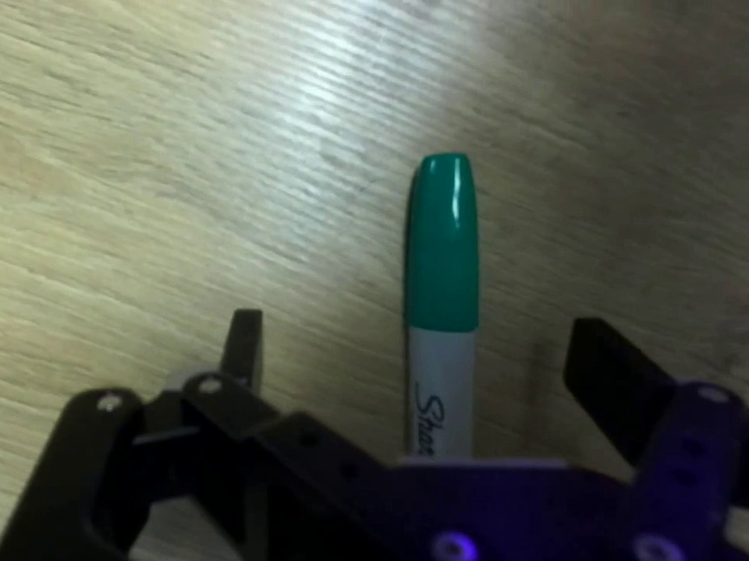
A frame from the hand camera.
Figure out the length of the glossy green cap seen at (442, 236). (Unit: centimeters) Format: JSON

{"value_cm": 5.0}

